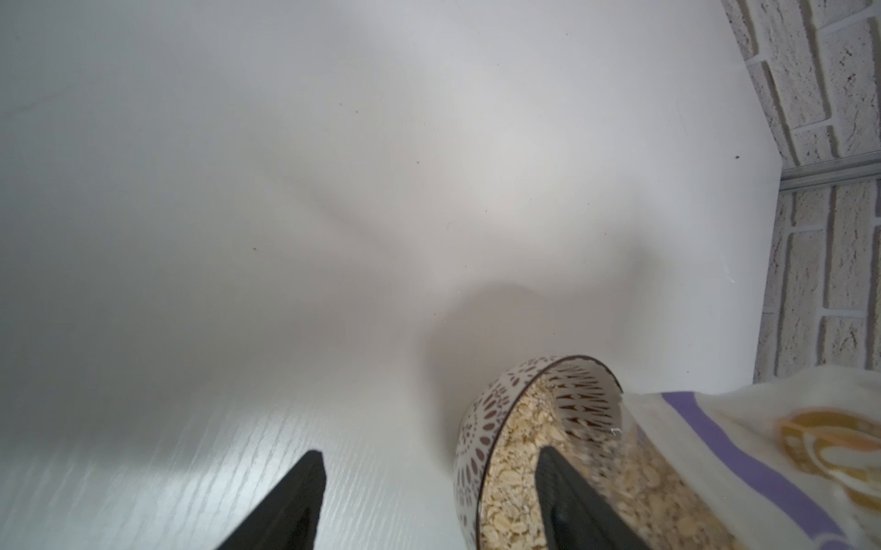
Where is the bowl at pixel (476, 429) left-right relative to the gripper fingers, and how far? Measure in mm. It comes to 18 millimeters right.
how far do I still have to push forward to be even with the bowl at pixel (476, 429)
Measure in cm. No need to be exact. Around 3 centimeters forward.
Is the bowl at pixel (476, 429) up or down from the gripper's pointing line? It's down in the gripper's frame.
